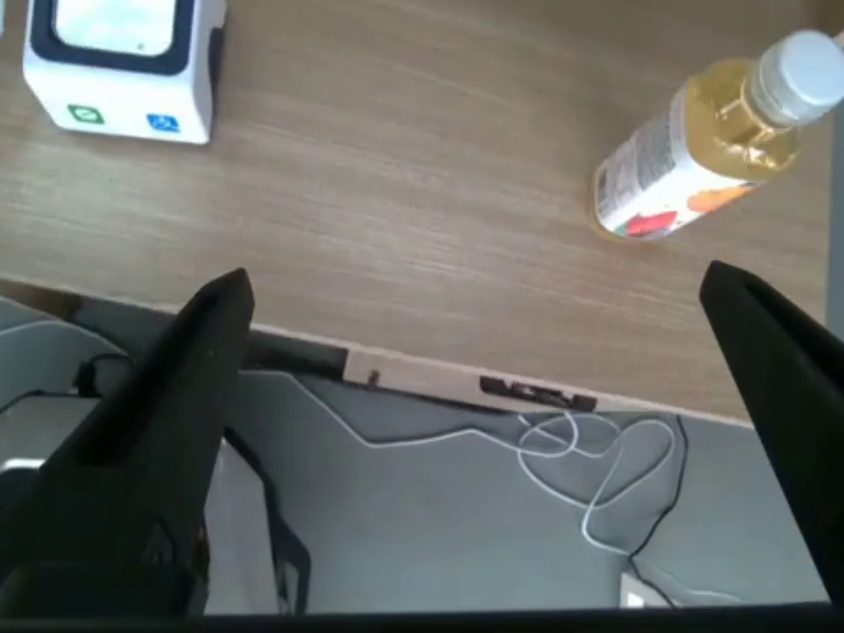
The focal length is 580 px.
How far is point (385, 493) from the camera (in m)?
1.097
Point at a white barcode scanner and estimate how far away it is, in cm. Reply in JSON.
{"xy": [120, 53], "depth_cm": 32.8}
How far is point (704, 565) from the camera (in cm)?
118.4
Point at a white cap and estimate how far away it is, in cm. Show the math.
Pixel: (800, 81)
Endpoints: (775, 46), (826, 114)
Size in the image = sqrt((826 - 775)^2 + (114 - 46)^2) = 85 px
Real size ≈ 4.0 cm
Distance from the camera = focal length * real size / size in the image = 580 * 4.0 / 85 = 27.3 cm
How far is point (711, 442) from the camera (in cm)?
123.9
